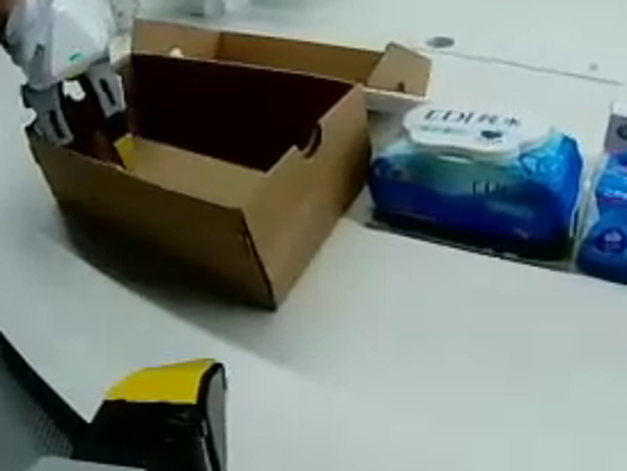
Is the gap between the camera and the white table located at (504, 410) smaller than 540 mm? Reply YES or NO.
YES
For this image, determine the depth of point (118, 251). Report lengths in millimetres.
393
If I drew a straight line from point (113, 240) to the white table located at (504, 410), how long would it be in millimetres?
330
